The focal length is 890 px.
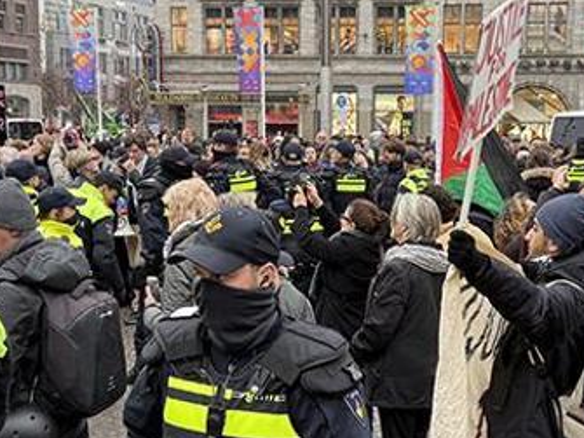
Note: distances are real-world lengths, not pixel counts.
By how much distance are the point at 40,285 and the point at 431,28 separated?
2385 cm

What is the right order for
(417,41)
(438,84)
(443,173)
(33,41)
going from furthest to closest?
(33,41)
(417,41)
(438,84)
(443,173)

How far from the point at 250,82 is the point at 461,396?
24.9m

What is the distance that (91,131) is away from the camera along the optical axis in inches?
1425

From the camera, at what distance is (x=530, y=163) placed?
32.3ft

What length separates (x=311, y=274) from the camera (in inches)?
365

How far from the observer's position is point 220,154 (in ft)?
31.0

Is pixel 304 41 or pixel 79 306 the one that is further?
pixel 304 41

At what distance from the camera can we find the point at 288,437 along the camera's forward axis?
277 centimetres

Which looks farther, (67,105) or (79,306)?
(67,105)

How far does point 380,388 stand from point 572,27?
36390 mm

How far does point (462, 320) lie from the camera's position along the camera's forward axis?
11.5ft

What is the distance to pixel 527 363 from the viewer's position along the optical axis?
362 centimetres

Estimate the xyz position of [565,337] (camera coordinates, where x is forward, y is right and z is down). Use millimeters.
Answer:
(3413, 1072, 464)

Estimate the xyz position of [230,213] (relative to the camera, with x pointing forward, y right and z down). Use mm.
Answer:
(2968, -199, -17)

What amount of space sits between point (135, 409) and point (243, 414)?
538 mm

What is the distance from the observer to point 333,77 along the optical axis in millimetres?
40893

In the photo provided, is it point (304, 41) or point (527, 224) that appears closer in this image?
point (527, 224)

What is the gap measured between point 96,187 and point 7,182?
15.4ft

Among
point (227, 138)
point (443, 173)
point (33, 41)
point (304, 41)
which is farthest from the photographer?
point (33, 41)

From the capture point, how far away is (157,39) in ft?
143

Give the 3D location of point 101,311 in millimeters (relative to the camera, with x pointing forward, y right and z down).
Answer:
(4184, -873, 427)

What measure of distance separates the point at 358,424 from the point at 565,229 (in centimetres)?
159
